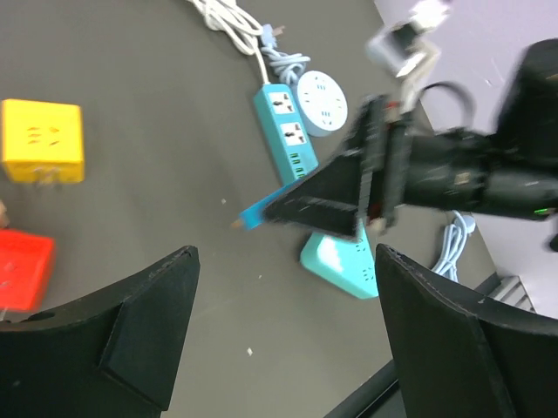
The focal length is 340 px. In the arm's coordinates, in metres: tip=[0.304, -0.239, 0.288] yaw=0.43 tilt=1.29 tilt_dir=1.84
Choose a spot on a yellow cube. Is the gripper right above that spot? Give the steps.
Yellow cube: at (44, 132)
Going straight down, the gripper lands at: (164, 306)
Gap right in the image ≈ -0.138 m
Gap up in the image ≈ 0.138 m
Image right, in the arm's axes = (cos(yaw), sin(yaw)) = (cos(0.43), sin(0.43)) = (0.909, 0.417)
Image up, in the arm's axes = (-sin(yaw), cos(yaw)) = (-0.417, 0.909)
Move = gap right * image right + gap up * image up = -0.138 * (0.909, 0.417) + 0.138 * (-0.417, 0.909) = (-0.183, 0.068) m
Goal = tip + move = (0.304, -0.239) + (-0.183, 0.068) = (0.121, -0.171) m
Length of the move = sqrt((-0.183)^2 + 0.068^2) = 0.195 m
Lined up (within 0.02 m)? 0.195 >= 0.02, so no
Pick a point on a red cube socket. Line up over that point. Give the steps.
Red cube socket: at (26, 252)
Going straight down, the gripper lands at: (164, 306)
Gap right in the image ≈ -0.126 m
Gap up in the image ≈ 0.030 m
Image right, in the arm's axes = (cos(yaw), sin(yaw)) = (cos(0.43), sin(0.43)) = (0.909, 0.417)
Image up, in the arm's axes = (-sin(yaw), cos(yaw)) = (-0.417, 0.909)
Move = gap right * image right + gap up * image up = -0.126 * (0.909, 0.417) + 0.030 * (-0.417, 0.909) = (-0.127, -0.025) m
Goal = tip + move = (0.304, -0.239) + (-0.127, -0.025) = (0.177, -0.264) m
Length of the move = sqrt((-0.127)^2 + (-0.025)^2) = 0.129 m
Lined up to begin with (within 0.02 m)? 0.129 >= 0.02, so no
